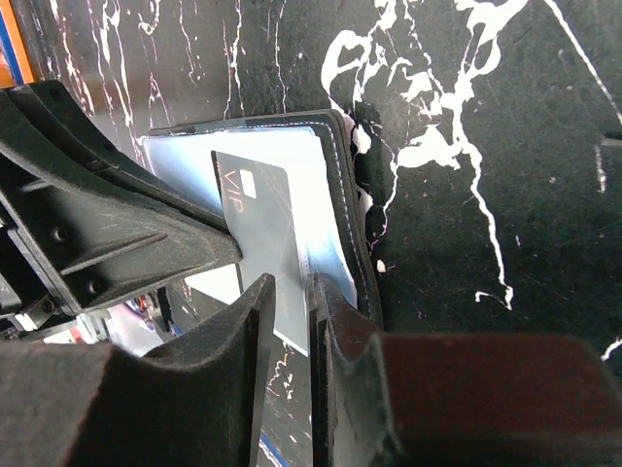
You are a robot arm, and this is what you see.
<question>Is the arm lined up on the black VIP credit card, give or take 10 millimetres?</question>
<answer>No</answer>
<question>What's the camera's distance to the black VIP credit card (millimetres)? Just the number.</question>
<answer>157</answer>
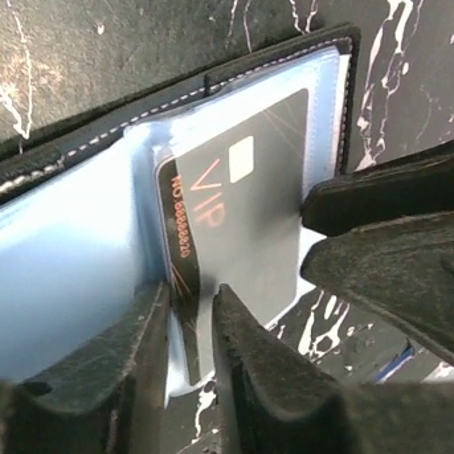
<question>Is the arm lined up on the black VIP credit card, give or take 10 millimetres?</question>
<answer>No</answer>
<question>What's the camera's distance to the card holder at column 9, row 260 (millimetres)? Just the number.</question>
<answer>108</answer>
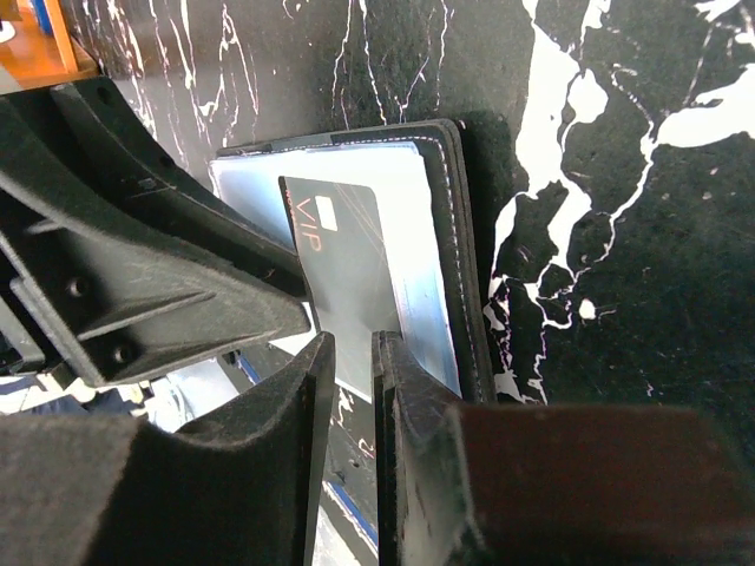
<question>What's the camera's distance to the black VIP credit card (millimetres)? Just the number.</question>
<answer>148</answer>
